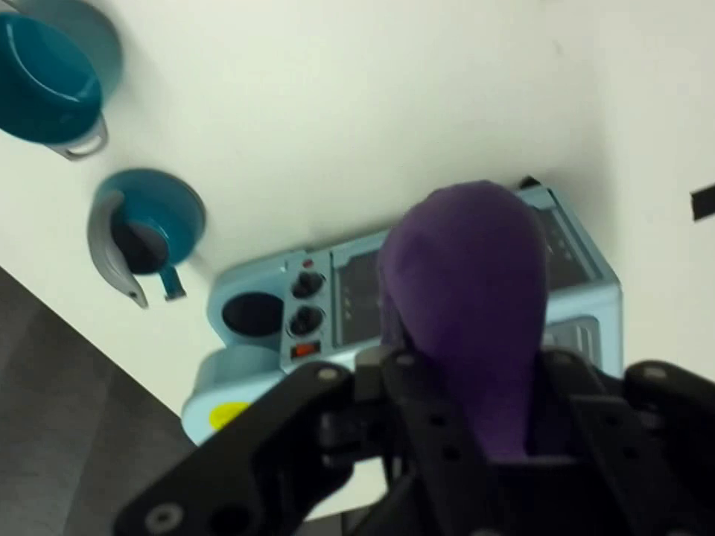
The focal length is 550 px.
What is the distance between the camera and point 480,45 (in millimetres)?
520

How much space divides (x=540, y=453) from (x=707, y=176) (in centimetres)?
62.9

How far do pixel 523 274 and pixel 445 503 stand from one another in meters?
0.073

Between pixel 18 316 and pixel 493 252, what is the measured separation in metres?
1.252

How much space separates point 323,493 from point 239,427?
0.098 feet

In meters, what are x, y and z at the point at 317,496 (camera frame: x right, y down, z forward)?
(-0.009, 0.050, 0.118)

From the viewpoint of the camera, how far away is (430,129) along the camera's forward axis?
571 millimetres

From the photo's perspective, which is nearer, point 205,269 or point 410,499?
point 410,499

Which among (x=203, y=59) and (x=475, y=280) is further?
(x=203, y=59)

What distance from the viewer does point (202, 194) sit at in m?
0.603

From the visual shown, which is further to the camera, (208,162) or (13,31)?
(208,162)

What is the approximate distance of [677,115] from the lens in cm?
58.1

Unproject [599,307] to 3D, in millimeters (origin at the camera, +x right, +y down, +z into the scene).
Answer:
(203, 33, 463)

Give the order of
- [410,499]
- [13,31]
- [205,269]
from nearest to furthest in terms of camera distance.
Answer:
[410,499], [13,31], [205,269]

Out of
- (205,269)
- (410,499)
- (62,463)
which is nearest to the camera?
(410,499)

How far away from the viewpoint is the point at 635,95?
563 millimetres

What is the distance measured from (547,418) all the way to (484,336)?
0.024 meters

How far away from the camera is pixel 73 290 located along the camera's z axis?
2.234 feet

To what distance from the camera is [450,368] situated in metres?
0.133

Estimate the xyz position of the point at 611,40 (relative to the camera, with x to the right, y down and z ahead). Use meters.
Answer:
(0.241, -0.216, 0.526)

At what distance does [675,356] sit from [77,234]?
0.850 metres

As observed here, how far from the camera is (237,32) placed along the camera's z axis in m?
0.499

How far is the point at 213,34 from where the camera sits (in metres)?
0.499
